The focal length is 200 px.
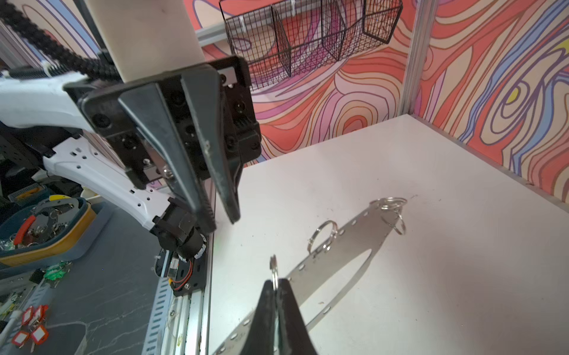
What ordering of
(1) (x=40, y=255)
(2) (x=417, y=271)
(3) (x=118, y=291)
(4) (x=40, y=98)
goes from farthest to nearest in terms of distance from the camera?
(1) (x=40, y=255) > (3) (x=118, y=291) > (2) (x=417, y=271) > (4) (x=40, y=98)

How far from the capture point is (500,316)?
296 millimetres

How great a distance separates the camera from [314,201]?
52.9cm

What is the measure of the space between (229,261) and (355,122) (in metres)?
0.625

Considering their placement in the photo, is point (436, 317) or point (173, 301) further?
point (173, 301)

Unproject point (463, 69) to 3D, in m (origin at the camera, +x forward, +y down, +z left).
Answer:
(0.522, -0.264, -0.502)

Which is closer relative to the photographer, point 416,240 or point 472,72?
point 416,240

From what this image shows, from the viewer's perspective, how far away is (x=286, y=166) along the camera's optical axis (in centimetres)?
65.6

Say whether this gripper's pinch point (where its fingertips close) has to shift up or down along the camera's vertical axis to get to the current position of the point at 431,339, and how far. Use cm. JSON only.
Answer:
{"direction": "down", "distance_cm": 17.6}

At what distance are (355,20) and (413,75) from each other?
26.9cm

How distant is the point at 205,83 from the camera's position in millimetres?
106

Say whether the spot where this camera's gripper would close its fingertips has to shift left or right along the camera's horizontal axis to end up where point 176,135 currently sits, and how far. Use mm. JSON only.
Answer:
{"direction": "left", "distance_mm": 42}

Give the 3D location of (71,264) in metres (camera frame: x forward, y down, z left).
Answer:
(0.560, 0.232, 0.570)

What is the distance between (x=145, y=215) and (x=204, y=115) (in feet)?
1.191

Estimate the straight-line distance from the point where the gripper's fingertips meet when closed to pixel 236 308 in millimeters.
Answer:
357

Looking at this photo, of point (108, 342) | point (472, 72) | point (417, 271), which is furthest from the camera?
point (472, 72)

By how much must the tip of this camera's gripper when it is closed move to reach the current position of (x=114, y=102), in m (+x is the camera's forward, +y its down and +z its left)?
(0.010, -0.087, 0.082)

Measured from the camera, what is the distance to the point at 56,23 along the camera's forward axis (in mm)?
448

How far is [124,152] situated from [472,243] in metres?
0.548

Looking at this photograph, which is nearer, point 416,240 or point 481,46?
point 416,240

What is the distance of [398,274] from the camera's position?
36.4 cm

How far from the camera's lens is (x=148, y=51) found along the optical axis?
112 millimetres

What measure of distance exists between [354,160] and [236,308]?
481mm

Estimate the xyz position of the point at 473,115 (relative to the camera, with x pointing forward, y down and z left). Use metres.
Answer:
(0.528, -0.153, -0.535)

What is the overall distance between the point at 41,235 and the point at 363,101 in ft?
3.530

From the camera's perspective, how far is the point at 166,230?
1.294 ft

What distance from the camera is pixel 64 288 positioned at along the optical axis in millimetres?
509
